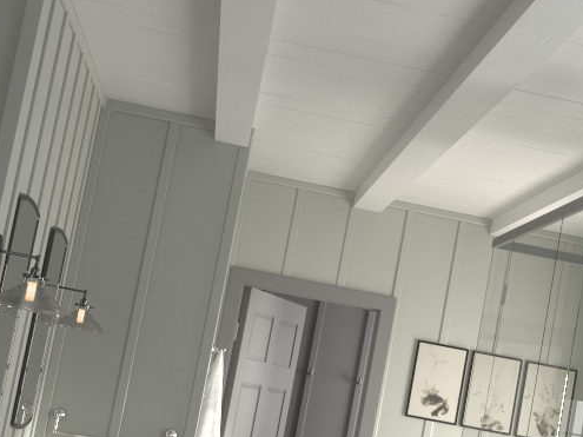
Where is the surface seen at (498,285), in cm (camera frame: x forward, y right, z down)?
(438, 87, 28)

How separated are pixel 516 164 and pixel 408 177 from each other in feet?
1.80

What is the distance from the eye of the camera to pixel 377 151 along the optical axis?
5.24m

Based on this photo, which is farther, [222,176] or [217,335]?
[217,335]

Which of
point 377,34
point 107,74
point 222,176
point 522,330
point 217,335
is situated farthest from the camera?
point 217,335

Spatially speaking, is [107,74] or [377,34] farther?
[107,74]

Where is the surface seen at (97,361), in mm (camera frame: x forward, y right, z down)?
(5021, -945, 693)

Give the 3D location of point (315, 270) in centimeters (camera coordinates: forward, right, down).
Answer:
(621, 14, 31)

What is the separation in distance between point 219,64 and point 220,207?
1.33 m

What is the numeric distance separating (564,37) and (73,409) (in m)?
3.02

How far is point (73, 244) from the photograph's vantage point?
5.08 m

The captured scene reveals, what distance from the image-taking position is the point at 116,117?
5.21 metres

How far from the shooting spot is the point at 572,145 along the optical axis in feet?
14.7

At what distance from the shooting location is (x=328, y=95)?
14.6ft

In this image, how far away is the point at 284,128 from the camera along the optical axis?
16.9 feet

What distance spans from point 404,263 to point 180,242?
1.66m

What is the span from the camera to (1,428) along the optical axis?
4062 mm

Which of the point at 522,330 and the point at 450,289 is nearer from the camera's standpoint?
the point at 522,330

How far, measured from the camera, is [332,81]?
4243 mm

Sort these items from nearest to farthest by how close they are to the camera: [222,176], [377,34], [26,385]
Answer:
[377,34] → [26,385] → [222,176]

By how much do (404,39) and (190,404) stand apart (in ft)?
7.36

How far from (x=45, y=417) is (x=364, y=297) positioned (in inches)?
82.6

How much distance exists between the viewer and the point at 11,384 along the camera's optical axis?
4.10 meters
